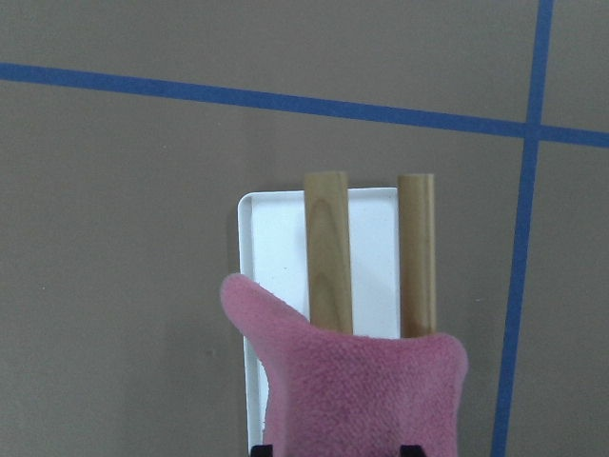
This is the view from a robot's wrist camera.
<question>Guess how far the point at x=498, y=345 is from the lens. Roughly is fine. Answer in a sentence.</question>
<answer>That's 12 inches.</answer>
<question>Quick one: depth of the point at x=337, y=126? Roughly is fine. Answer in a sentence.</question>
<answer>I'd say 11 inches.</answer>
<question>How far is the point at x=174, y=333 to the point at x=292, y=285? Roughly is fine. Answer in a sentence.</question>
<answer>The distance is about 3 inches.</answer>
<question>what depth is the point at x=55, y=116 at
Roughly is fine. Tell me briefly.</question>
<answer>Close to 10 inches.</answer>
<question>Estimate the distance from the camera to the point at x=88, y=45. Roughly is fine. Answer in a sentence.</question>
<answer>The camera is 10 inches from the point at x=88, y=45.</answer>
<question>Compute the depth of the point at x=174, y=333 in camera coordinates. Roughly is fine. Tell me briefly.</question>
<answer>Roughly 11 inches from the viewpoint.</answer>
<question>From this vantage point, how far off is the point at x=292, y=285? Roughly is fine. Tell me briefly.</question>
<answer>Depth: 11 inches.</answer>
<question>Is the point at x=187, y=17 in excess of 20 inches from the lens? Yes or no?</question>
<answer>No.</answer>
